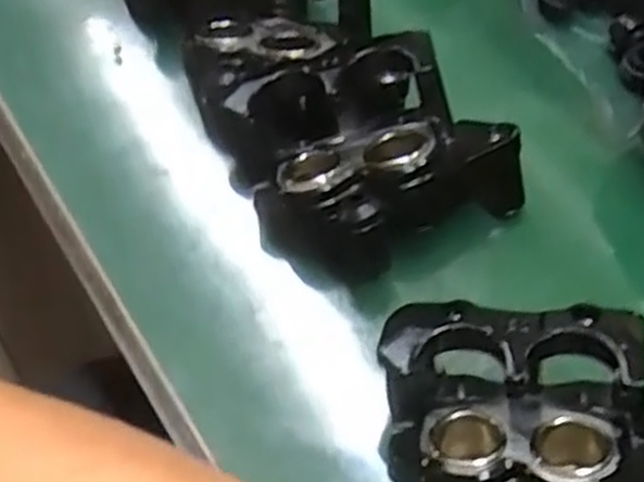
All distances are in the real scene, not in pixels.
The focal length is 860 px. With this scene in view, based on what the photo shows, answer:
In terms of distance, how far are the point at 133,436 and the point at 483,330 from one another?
11.3 cm

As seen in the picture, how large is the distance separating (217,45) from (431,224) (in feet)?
0.374

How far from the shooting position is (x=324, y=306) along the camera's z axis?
1.361 m

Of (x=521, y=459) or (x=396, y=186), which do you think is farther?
(x=396, y=186)

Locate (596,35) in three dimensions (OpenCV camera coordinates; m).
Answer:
(0.127, -0.095, 0.393)

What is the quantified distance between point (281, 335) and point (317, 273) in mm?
1062

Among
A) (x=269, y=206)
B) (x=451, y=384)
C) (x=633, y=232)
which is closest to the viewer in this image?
(x=451, y=384)

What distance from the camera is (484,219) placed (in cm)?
35.0

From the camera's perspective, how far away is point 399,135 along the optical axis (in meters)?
0.332

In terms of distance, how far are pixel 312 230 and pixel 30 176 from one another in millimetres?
133

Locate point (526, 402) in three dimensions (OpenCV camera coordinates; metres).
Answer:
(0.068, 0.054, 0.283)

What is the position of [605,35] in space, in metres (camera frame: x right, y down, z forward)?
(0.130, -0.094, 0.391)

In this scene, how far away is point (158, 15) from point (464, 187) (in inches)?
6.71

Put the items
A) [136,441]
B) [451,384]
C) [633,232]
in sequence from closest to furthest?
[136,441] → [451,384] → [633,232]

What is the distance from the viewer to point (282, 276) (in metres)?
1.361

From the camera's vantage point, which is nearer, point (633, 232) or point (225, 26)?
point (225, 26)

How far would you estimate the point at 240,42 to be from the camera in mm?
353

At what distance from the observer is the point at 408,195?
1.032 ft

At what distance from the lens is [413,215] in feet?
1.079

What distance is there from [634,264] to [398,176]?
0.562 feet

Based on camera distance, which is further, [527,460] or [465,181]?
[465,181]

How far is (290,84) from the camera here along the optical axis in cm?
32.3

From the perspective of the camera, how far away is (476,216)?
346 millimetres
